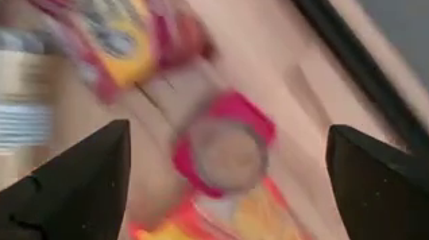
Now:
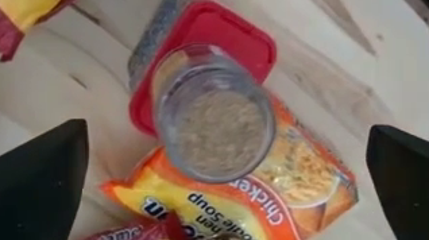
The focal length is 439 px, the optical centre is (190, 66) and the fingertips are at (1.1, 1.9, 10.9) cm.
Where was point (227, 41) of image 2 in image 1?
[245, 118]
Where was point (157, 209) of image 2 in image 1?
out of view
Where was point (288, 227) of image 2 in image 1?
out of view
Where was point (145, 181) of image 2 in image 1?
[164, 230]
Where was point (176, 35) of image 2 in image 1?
[212, 110]
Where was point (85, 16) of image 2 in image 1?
[150, 102]
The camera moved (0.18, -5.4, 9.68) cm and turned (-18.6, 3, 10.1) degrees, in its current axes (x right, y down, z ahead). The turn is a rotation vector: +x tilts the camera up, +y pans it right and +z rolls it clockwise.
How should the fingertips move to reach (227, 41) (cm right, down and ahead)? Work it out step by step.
Match in image 1: (245, 118)
Lens distortion: small
Without the rotation = (245, 118) rotated by (18.6, -3, -10.1) degrees = (218, -34)
Shift in y = -34 - 41 = -75 px
Pixels from centre = -34 - 66 = -100 px
Depth = (focal length * move down - pixels from centre * move ahead) / shift = (439 * (-5.4) - (-100) * 9.68) / (-75) = (-2370.6 - (-968)) / (-75) = -1402.6 / (-75) = 18.7 cm
Right of the camera = (x - centre x) * depth / focal length = (227 - 190) * 18.7 / 439 = 1.6 cm
Down from the camera = (y - centre y) * depth / focal length = (41 - 66) * 18.7 / 439 = -1.1 cm
From the fingertips = (right, down, depth) - fingertips = (1.6, -1.1, 18.7) - (1.1, 1.9, 10.9) = (0.5, -3.0, 7.8) cm
Between the fingers? no
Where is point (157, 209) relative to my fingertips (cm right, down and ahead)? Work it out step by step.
Match in image 1: out of view, so can't triangulate
Estimated depth ≈ 27.2 cm
Right of the camera = (x - centre x) * depth / focal length = (157 - 190) * 27.2 / 439 = -2.0 cm
Down from the camera = (y - centre y) * depth / focal length = (209 - 66) * 27.2 / 439 = 8.9 cm
From the fingertips = (right, down, depth) - fingertips = (-2.0, 8.9, 27.2) - (1.1, 1.9, 10.9) = (-3.1, 7.0, 16.3) cm
Between the fingers? no
